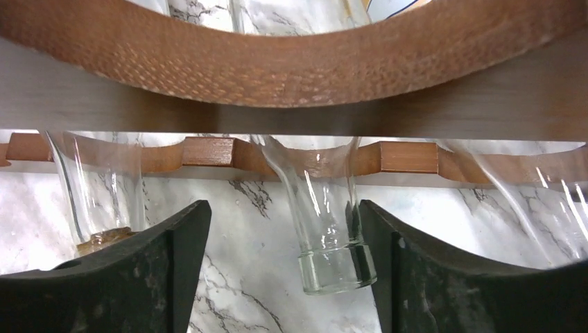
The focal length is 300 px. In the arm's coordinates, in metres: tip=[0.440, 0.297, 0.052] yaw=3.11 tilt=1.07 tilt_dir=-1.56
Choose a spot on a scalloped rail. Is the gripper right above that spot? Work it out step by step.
Scalloped rail: pixel (392, 163)
Going straight down, the gripper lands at: (291, 210)
Offset right in the picture ≈ 0.051 m
Offset up in the picture ≈ 0.019 m
Picture right, in the arm's axes = (cos(yaw), sin(yaw)) = (cos(3.11), sin(3.11)) = (-1.000, 0.032)
Picture up, in the arm's axes = (-sin(yaw), cos(yaw)) = (-0.032, -1.000)
Move = offset right × picture right + offset up × picture up = 0.051 × (-1.000, 0.032) + 0.019 × (-0.032, -1.000) = (-0.052, -0.017) m
Target = tip + move = (0.440, 0.297) + (-0.052, -0.017) = (0.388, 0.280) m
Distance to move = √((-0.052)² + (-0.017)²) = 0.055 m
Lined up (within 0.02 m)? 0.055 ≥ 0.02, so no
